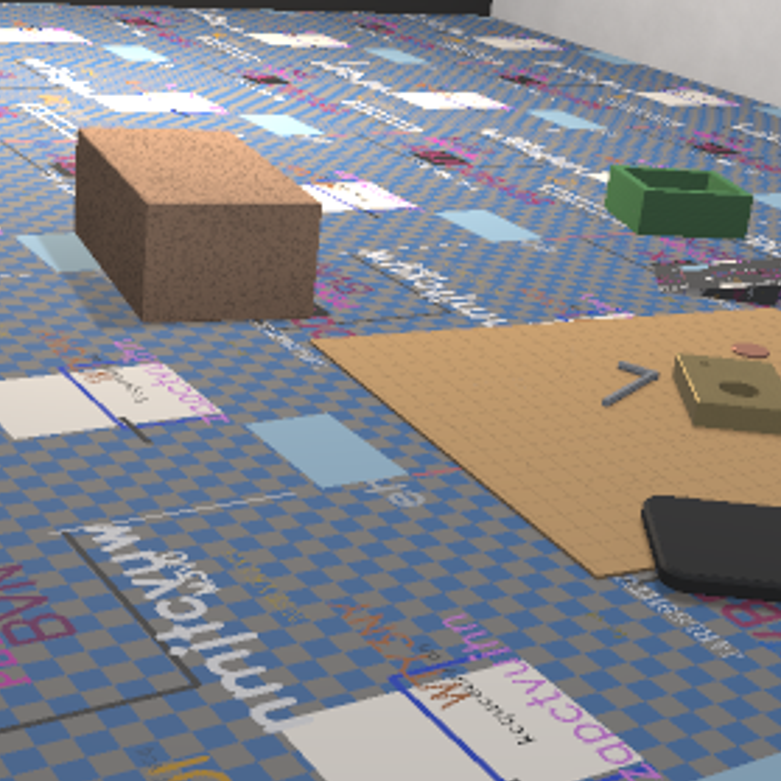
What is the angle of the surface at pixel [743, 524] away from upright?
Approximately 90°.
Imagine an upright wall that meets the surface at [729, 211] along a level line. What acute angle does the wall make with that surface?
Approximately 1°.
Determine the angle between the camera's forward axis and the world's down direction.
Approximately 69°.
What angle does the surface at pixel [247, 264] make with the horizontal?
Approximately 90°.
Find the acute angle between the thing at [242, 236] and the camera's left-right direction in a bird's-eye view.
Approximately 68°.
